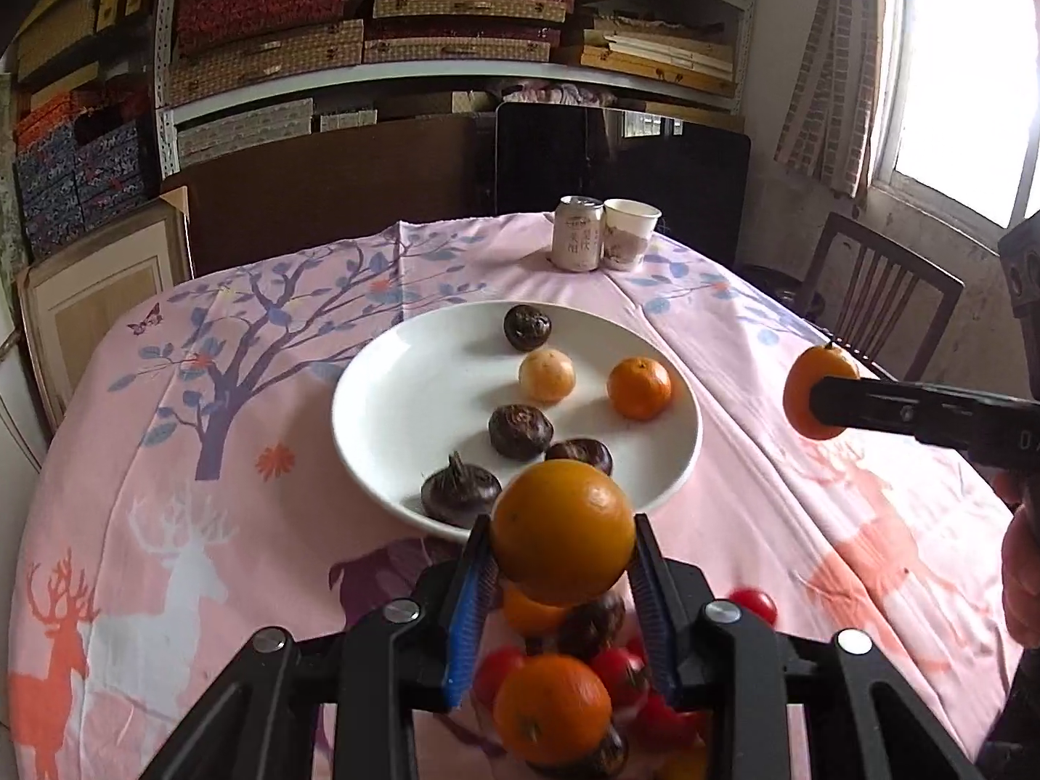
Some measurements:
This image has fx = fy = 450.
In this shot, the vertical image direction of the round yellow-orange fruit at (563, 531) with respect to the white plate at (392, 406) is down.
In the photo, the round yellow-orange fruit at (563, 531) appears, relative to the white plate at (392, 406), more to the right.
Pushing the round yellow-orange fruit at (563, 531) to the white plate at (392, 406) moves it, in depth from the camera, farther
